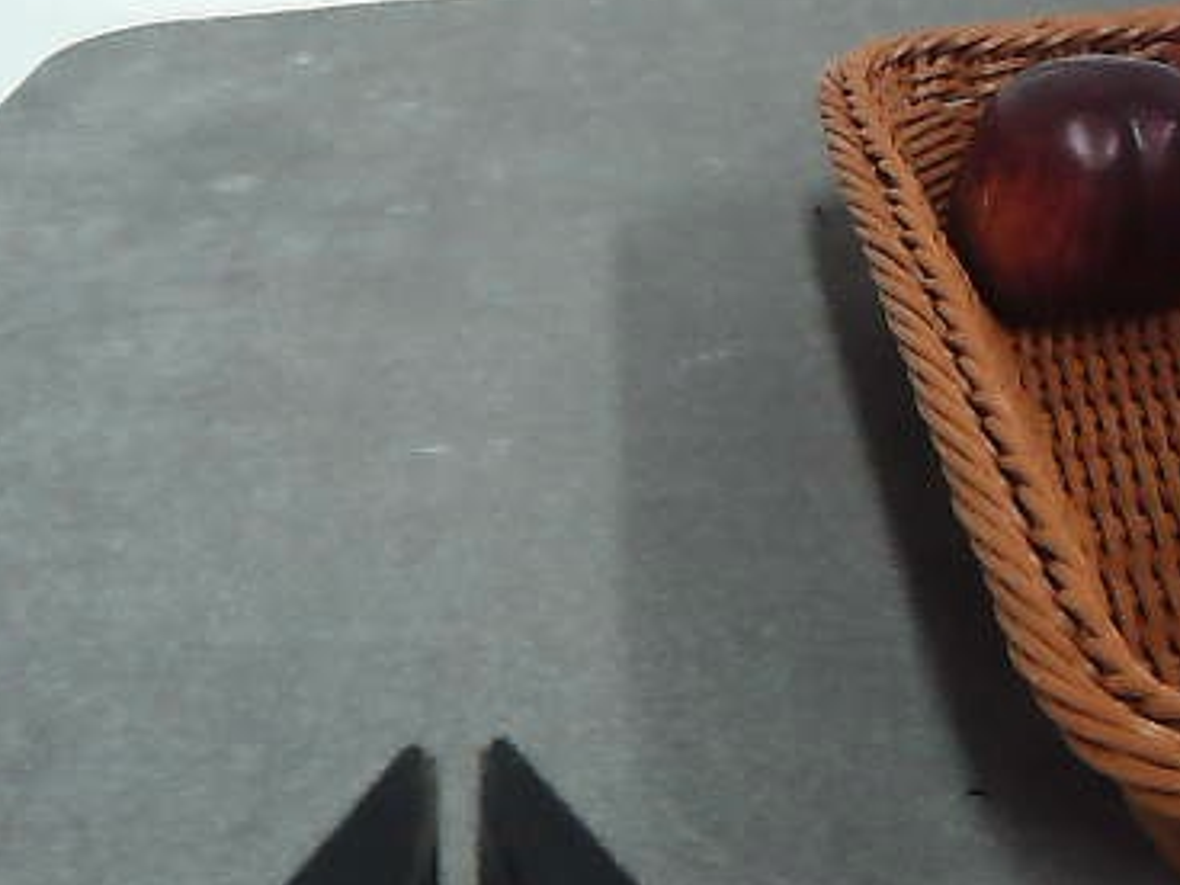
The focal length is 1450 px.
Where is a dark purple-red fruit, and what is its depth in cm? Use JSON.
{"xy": [1088, 187], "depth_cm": 34.2}
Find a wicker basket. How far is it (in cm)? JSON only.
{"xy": [1165, 501], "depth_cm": 31.2}
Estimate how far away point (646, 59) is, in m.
0.624
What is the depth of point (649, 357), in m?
0.409
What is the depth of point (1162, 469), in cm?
32.0
